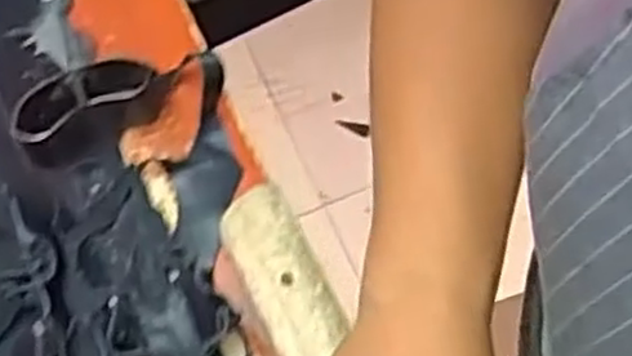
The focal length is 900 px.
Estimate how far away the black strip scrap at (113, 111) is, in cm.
52.8
